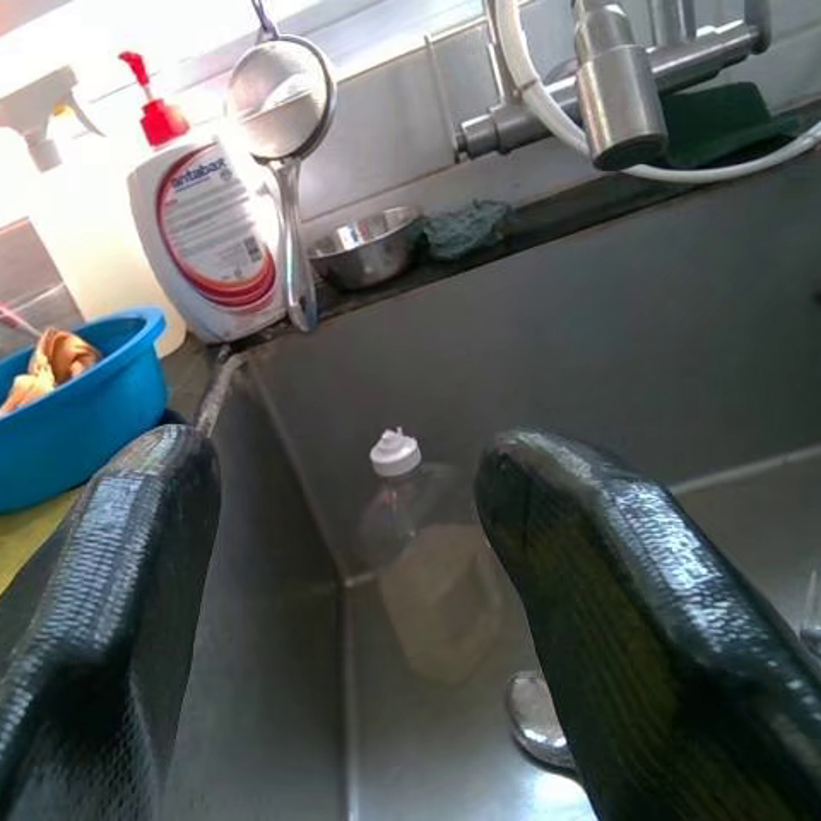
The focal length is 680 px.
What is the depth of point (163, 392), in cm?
39.4
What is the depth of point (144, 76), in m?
0.44
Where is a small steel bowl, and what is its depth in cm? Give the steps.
Location: (368, 248)
Edge pixels: (317, 270), (422, 232)
Apparent size = sqrt((422 - 317)^2 + (270 - 232)^2) = 112 px
Physical size: about 7.5 cm
Depth = focal length * physical size / apparent size = 680 * 7.5 / 112 = 45.5 cm
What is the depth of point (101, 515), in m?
0.07
